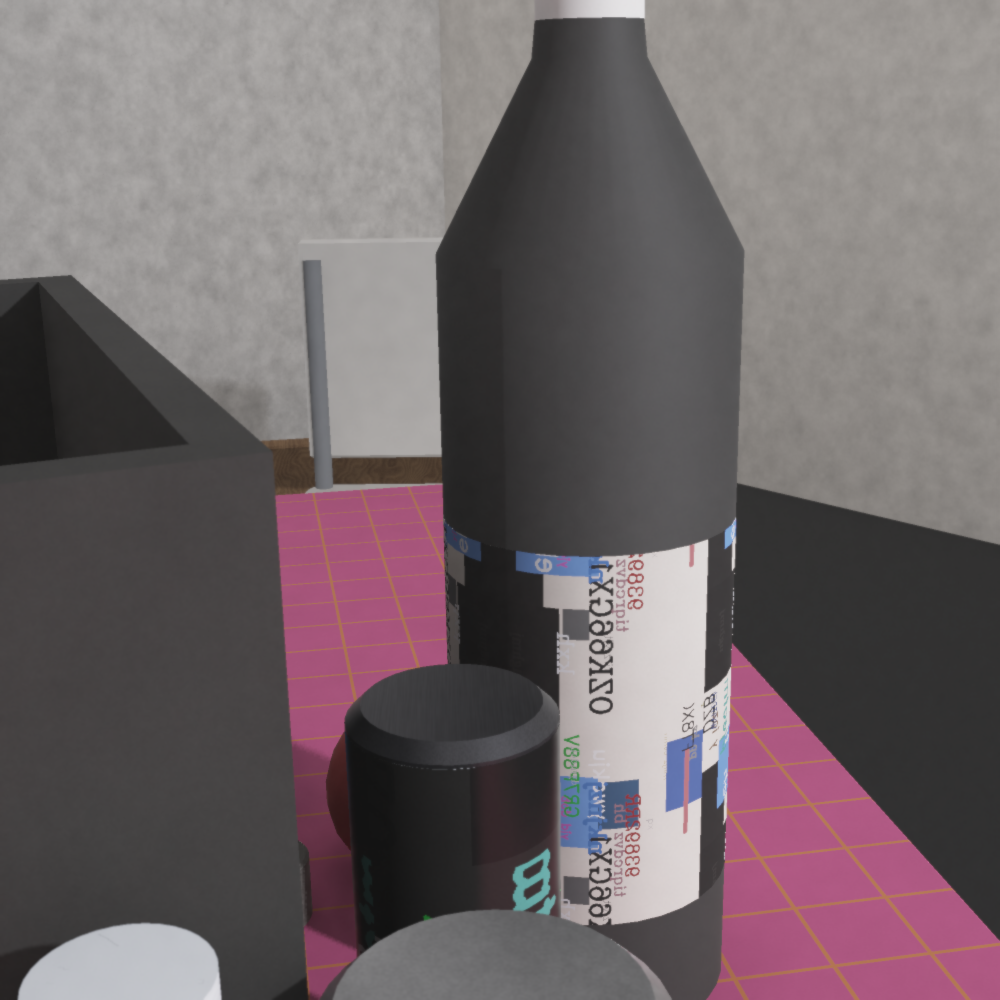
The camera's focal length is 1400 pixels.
1. From the camera, how far is the bottle at (602,470)? Use a full sentence.
In camera coordinates, the bottle at (602,470) has a depth of 37.5cm.
2. whether point (436,649) is farther from the viewer than point (146,205)
(Y/N)
N.
3. depth from camera for point (53,343)
Use a full sentence.
Point (53,343) appears at a camera distance of 43.4cm.
